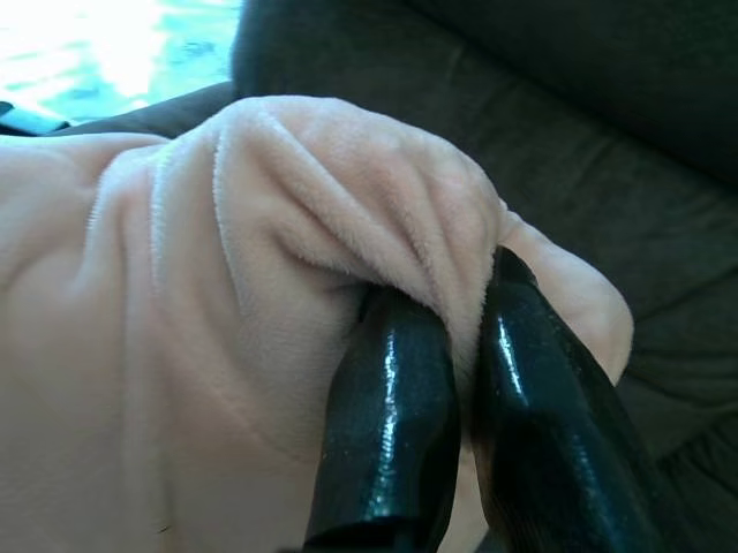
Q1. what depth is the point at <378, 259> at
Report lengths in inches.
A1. 2.8 in

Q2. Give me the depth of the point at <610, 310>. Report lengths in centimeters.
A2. 10.7 cm

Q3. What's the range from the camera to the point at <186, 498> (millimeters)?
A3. 89 mm

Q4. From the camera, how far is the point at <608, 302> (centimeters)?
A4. 10.8 cm

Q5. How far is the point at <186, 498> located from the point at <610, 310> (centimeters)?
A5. 10.0 cm

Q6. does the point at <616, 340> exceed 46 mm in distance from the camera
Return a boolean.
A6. True

